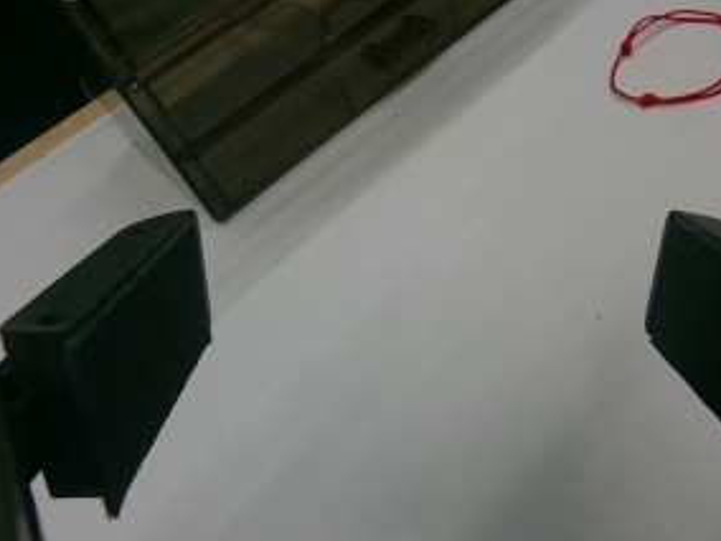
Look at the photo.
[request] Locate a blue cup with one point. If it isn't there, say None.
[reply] None
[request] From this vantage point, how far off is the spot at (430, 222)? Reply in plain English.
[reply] The range from the camera to the spot at (430, 222) is 20.0 cm.
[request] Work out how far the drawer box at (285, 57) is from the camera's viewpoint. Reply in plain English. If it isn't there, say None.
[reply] The distance from the camera to the drawer box at (285, 57) is 22.8 cm.
